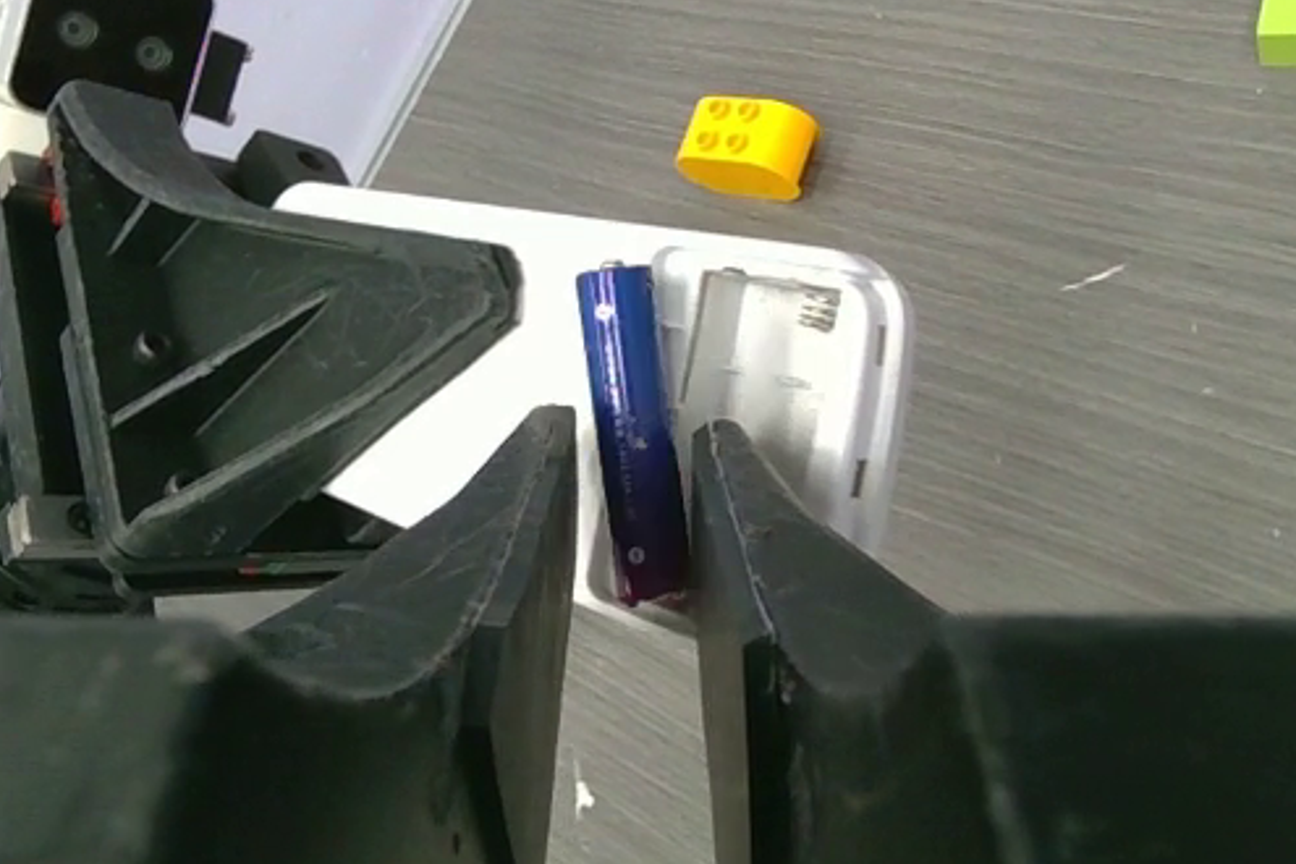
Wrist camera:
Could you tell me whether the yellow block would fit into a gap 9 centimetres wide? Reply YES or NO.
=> YES
